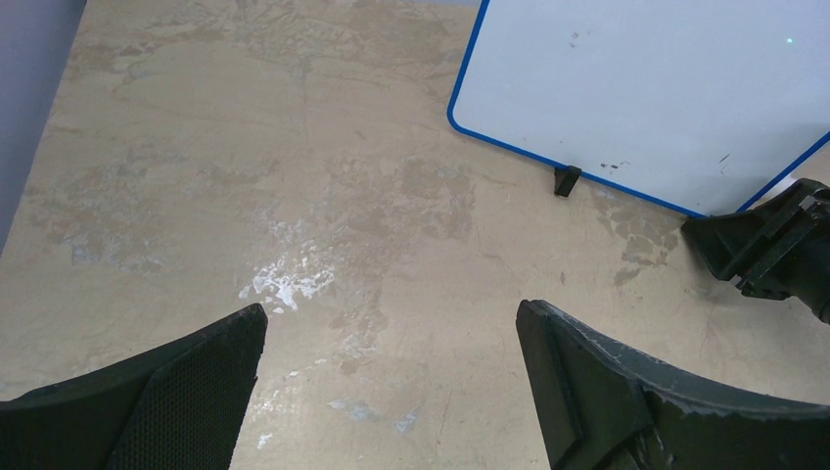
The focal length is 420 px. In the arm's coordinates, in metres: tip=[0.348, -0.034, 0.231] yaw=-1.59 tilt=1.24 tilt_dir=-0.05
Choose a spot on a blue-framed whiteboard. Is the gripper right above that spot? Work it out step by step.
Blue-framed whiteboard: pixel (664, 93)
Where the gripper would land: (379, 368)
Error right in the picture ≈ 0.216 m
Error up in the picture ≈ 0.205 m
Picture right, in the arm's axes = (cos(yaw), sin(yaw)) = (cos(-1.59), sin(-1.59)) = (-0.019, -1.000)
Picture up, in the arm's axes = (-sin(yaw), cos(yaw)) = (1.000, -0.019)
Move = error right × picture right + error up × picture up = 0.216 × (-0.019, -1.000) + 0.205 × (1.000, -0.019) = (0.201, -0.220) m
Target = tip + move = (0.348, -0.034) + (0.201, -0.220) = (0.549, -0.254) m
Length of the move = √(0.201² + (-0.220)²) = 0.298 m
Lined up (within 0.02 m)? 0.298 ≥ 0.02, so no
